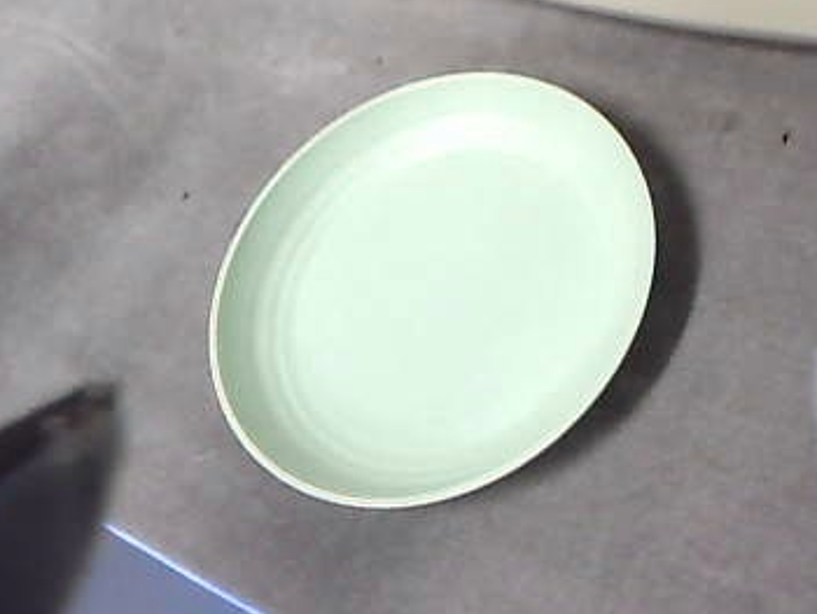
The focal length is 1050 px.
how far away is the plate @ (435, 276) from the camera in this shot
Roughly 17.7 in.
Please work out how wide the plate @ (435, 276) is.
Probably around 7.7 in.
